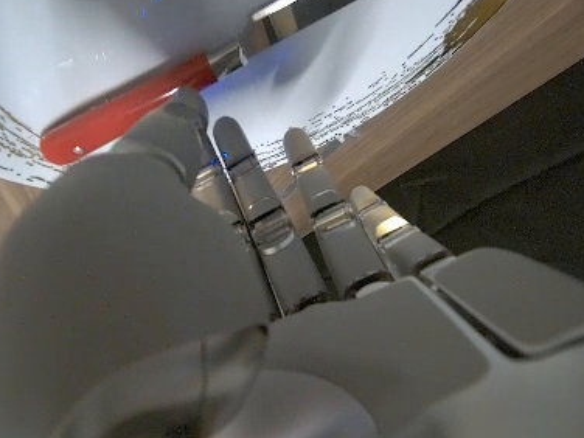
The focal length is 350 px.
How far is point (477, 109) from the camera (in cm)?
38.6
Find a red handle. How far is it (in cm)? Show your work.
Position in the image: (103, 123)
Edges: (43, 155), (208, 65)
Apparent size = √((208 − 43)² + (155 − 65)²) = 188 px
Physical size ≈ 8.5 cm
Depth = focal length × physical size ÷ apparent size = 350 × 8.5 ÷ 188 = 15.8 cm
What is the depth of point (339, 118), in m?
0.247
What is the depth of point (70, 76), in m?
0.135
